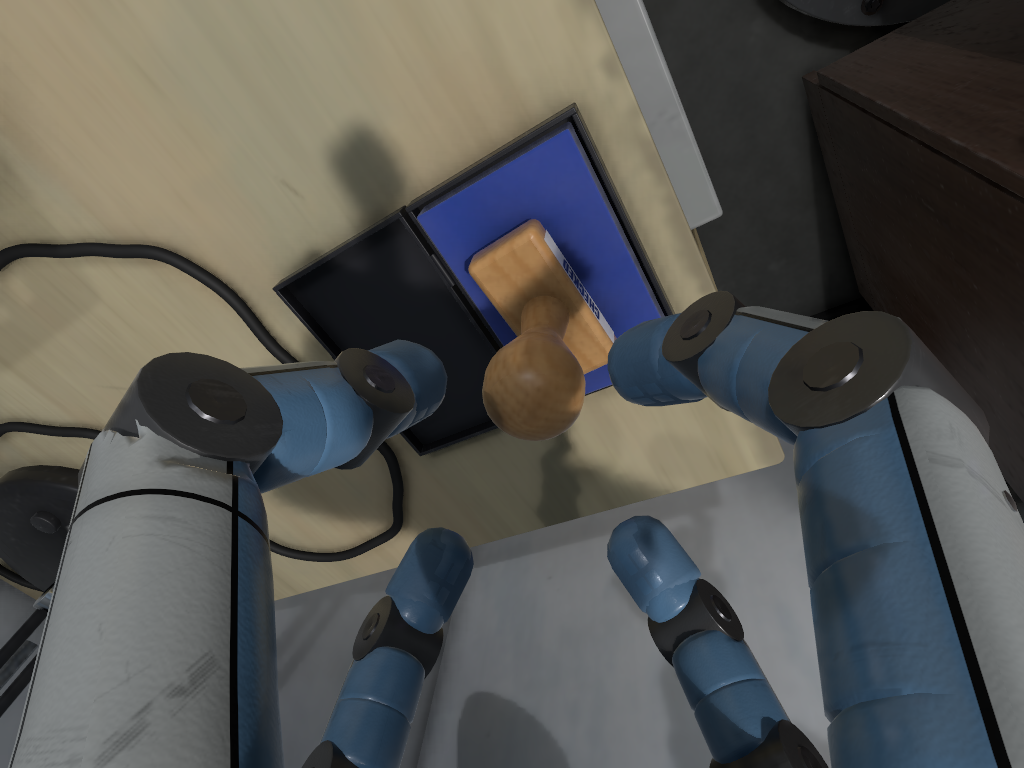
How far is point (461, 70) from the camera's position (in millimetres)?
188

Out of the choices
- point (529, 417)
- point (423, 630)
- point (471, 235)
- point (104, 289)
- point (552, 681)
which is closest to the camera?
point (423, 630)

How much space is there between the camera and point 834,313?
40.19 inches

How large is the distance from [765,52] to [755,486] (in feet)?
2.096

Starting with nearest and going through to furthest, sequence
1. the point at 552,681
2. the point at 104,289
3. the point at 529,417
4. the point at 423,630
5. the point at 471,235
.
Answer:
the point at 423,630 < the point at 529,417 < the point at 471,235 < the point at 104,289 < the point at 552,681

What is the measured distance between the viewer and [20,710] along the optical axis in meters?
0.448

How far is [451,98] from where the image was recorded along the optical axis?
19.4 cm

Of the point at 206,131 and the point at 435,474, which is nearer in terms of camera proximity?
the point at 206,131

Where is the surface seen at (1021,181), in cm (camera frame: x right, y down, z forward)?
(35.3, -14.0, 38.4)

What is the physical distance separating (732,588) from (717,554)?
5.7 centimetres

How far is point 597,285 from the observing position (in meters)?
0.214

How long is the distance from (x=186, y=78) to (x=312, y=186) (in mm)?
54

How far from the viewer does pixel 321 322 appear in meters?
0.256

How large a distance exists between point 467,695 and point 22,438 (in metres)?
0.685

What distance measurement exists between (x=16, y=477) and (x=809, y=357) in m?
0.451

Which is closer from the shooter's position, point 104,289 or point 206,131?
point 206,131

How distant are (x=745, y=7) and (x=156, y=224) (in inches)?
33.92

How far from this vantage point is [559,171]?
0.624ft

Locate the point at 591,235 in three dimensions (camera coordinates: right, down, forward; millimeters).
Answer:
(29, -54, 202)

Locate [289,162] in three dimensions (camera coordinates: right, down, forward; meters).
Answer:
(-0.086, -0.086, 0.215)

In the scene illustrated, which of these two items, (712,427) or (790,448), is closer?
(712,427)

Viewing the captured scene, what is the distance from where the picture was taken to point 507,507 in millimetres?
321

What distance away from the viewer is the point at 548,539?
0.973 meters
